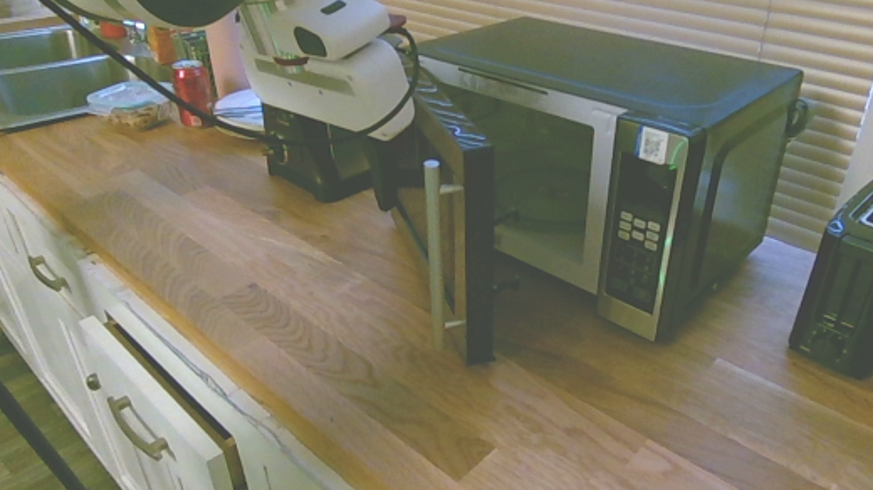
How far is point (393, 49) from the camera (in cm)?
54.0
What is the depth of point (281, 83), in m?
0.618
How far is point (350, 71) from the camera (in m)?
0.521
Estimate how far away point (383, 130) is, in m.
0.552
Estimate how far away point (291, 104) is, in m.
0.630
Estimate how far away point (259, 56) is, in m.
0.619
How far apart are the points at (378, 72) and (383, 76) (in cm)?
0.5
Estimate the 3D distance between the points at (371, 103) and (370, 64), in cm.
3.0
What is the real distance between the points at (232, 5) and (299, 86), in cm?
13.7
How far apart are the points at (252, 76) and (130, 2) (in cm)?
20.5
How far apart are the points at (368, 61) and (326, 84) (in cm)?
6.4
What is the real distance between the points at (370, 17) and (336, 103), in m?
0.087
